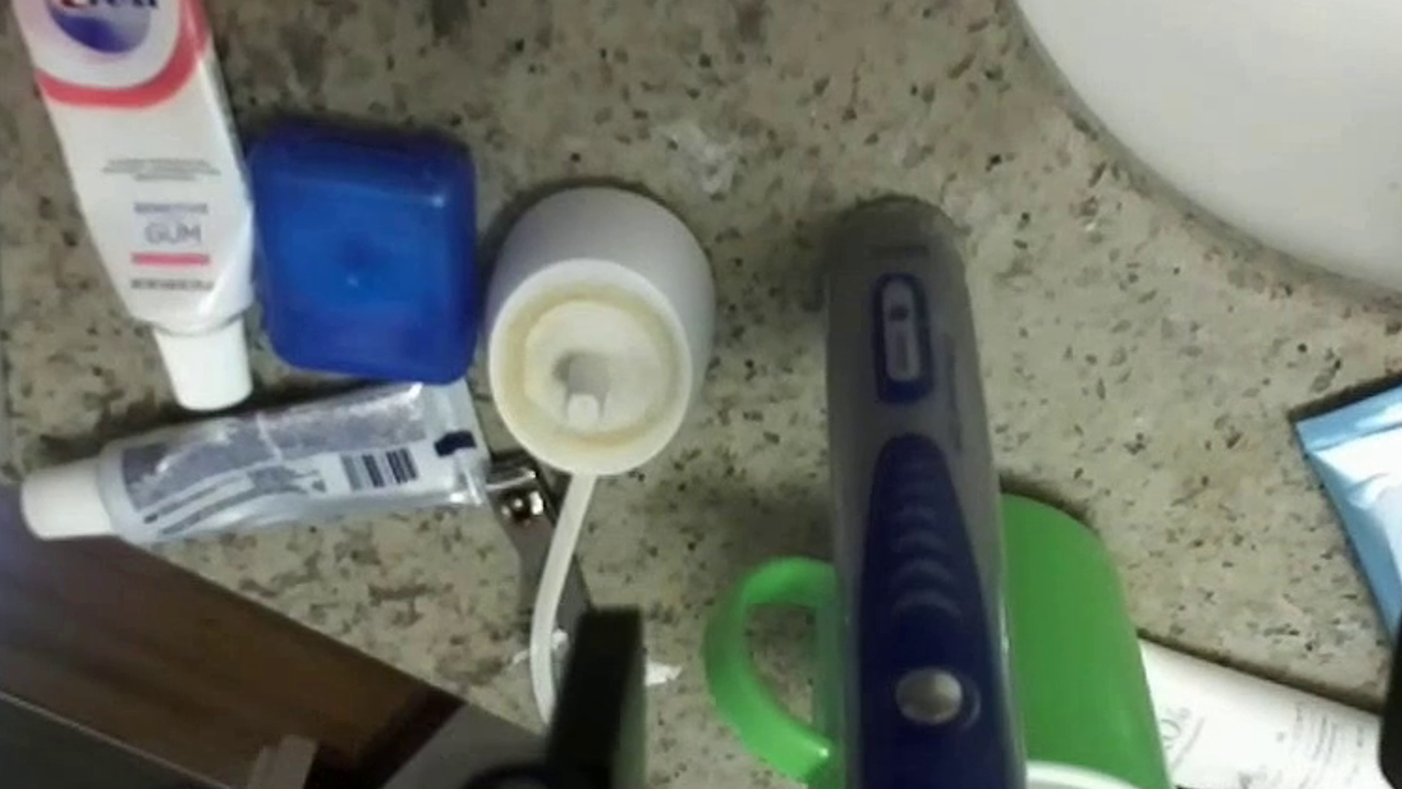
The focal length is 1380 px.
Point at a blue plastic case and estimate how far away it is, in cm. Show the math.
Position in the image: (369, 269)
Endpoints: (358, 130), (373, 377)
Size in the image = √((373 − 358)² + (377 − 130)²) = 247 px
Real size ≈ 5.0 cm
Depth = focal length × real size / size in the image = 1380 × 5.0 / 247 = 27.9 cm
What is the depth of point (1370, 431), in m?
0.298
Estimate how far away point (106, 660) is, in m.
1.820
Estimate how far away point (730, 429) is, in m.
0.311
